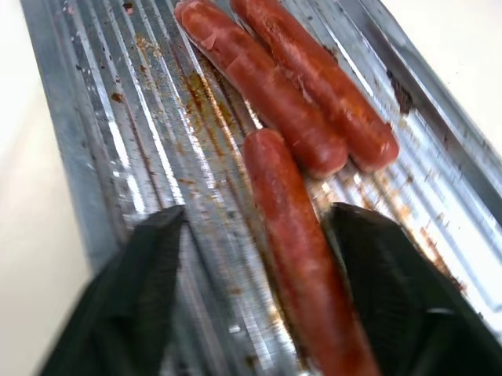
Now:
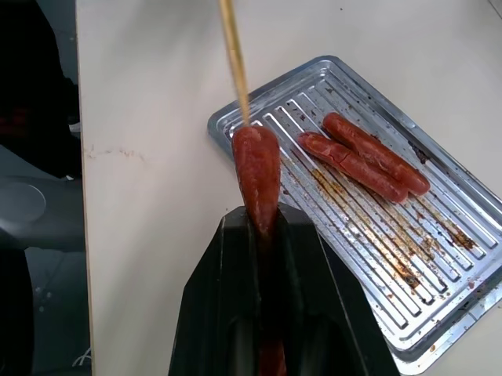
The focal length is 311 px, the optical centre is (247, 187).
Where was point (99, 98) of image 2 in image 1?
out of view
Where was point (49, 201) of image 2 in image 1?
out of view
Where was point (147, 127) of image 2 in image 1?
out of view
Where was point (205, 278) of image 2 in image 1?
on the gripper
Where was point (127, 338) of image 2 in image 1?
out of view
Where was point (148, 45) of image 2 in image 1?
out of view
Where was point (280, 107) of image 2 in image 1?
out of view
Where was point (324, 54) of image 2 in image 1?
out of view
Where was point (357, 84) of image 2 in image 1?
out of view
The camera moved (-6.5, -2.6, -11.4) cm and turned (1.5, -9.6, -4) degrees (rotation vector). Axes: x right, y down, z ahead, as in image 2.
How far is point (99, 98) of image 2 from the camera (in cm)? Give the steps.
In image 1: out of view, so can't triangulate
Depth by eye ≈ 27.2 cm
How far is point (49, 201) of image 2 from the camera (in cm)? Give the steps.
In image 1: out of view, so can't triangulate
Depth by eye ≈ 38.9 cm
